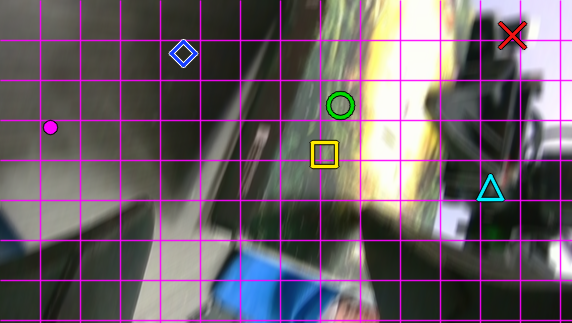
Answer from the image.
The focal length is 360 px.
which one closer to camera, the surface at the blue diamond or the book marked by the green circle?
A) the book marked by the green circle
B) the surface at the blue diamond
A
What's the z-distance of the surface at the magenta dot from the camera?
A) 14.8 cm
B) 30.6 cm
A
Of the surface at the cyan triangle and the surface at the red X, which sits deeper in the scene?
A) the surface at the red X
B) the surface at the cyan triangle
A
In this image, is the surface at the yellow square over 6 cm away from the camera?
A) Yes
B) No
A
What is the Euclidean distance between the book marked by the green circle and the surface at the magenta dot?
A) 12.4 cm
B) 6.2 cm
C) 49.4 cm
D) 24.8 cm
A
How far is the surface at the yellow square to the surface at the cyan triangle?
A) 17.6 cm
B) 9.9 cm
A
